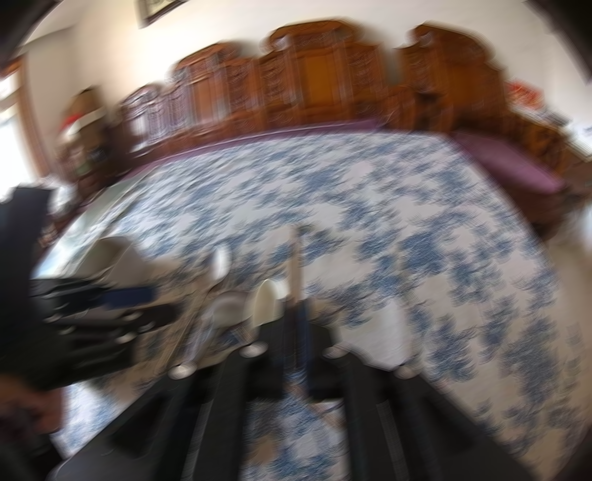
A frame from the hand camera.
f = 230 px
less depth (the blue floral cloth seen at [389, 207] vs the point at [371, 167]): the blue floral cloth seen at [389, 207]
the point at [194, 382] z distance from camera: 63 mm
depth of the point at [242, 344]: 177 mm
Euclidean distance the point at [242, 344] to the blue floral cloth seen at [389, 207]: 237 mm
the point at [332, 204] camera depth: 303 mm
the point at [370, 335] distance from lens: 163 mm
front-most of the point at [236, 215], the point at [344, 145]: the point at [236, 215]
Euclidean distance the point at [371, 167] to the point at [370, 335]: 305 mm
